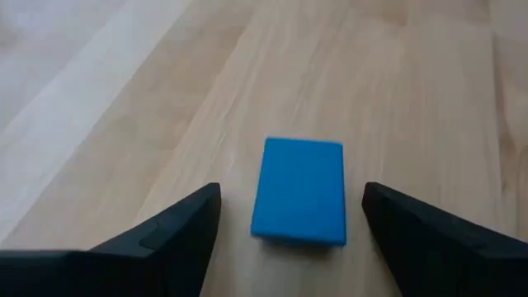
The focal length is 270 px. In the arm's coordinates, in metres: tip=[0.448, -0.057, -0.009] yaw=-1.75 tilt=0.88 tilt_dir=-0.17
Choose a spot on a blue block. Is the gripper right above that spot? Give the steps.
Blue block: pixel (299, 191)
Spot straight below the gripper: (291, 198)
Offset right in the image ≈ 0.000 m
Offset up in the image ≈ -0.009 m (measured in the arm's xy plane; from this camera angle, the point appears above the landing spot)
Image right, in the arm's axes = (cos(yaw), sin(yaw)) = (cos(-1.75), sin(-1.75)) = (-0.178, -0.984)
Image up, in the arm's axes = (-sin(yaw), cos(yaw)) = (0.984, -0.178)
Move = offset right * image right + offset up * image up = 0.000 * (-0.178, -0.984) + (-0.009) * (0.984, -0.178) = (-0.009, 0.002) m
New position = tip + move = (0.448, -0.057) + (-0.009, 0.002) = (0.439, -0.055) m
Distance to move = sqrt((-0.009)^2 + 0.002^2) = 0.009 m
Lined up (within 0.02 m)? 0.009 < 0.02, so yes
